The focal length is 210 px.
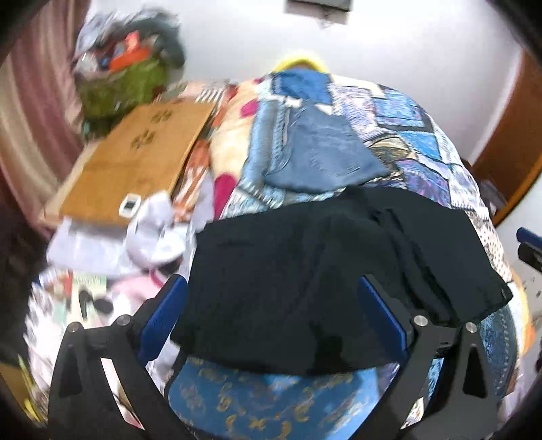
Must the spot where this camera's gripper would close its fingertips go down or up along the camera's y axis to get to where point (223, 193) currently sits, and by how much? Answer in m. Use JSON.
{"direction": "up", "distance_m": 0.077}

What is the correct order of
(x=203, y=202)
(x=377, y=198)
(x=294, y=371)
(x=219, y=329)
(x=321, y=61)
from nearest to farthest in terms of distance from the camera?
(x=294, y=371) < (x=219, y=329) < (x=377, y=198) < (x=203, y=202) < (x=321, y=61)

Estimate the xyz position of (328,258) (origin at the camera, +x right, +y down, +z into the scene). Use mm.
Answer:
(61, 43, 216)

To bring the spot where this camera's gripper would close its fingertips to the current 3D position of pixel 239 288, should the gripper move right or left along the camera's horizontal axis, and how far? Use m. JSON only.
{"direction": "left", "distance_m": 0.034}

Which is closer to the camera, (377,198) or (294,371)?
(294,371)

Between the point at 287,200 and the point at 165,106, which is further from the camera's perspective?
the point at 165,106

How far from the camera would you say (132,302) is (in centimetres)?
24.6

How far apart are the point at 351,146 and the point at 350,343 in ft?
1.51

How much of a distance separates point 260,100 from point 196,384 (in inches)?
25.74

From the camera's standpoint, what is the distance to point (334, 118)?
0.54m

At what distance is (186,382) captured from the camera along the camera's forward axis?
14.4cm

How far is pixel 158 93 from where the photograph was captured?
0.78 meters

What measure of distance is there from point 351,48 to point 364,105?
3.001 ft

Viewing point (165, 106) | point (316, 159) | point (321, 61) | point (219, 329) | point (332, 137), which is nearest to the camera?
point (219, 329)

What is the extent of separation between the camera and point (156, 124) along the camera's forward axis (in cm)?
51.3

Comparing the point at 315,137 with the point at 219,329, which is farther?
the point at 315,137

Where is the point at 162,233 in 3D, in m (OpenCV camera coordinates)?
(-0.198, 0.027, 0.338)

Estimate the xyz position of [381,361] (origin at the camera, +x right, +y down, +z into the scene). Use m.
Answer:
(0.093, 0.122, 0.126)

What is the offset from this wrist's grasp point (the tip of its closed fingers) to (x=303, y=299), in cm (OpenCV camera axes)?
(3.0, 4.4, 5.8)

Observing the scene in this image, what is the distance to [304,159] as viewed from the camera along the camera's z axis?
0.43 m

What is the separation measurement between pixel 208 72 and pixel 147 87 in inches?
18.87

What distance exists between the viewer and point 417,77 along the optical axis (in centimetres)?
105.9

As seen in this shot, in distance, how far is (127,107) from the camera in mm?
955

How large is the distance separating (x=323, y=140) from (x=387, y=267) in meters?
0.38

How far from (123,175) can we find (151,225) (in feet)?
0.62

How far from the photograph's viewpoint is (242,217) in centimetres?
27.9

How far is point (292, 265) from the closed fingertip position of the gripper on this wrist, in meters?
0.09
